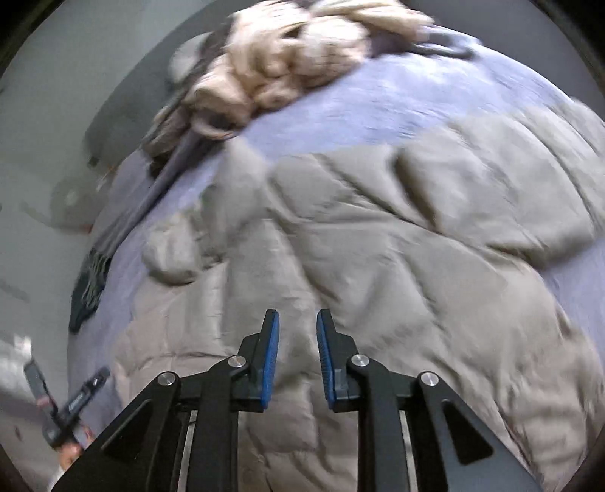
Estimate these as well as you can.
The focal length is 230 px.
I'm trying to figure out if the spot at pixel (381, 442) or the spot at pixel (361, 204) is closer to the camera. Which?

the spot at pixel (381, 442)

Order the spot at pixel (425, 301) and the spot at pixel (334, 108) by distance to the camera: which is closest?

the spot at pixel (425, 301)

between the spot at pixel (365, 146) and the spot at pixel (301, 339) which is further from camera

the spot at pixel (365, 146)

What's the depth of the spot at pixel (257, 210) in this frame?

approximately 200 mm

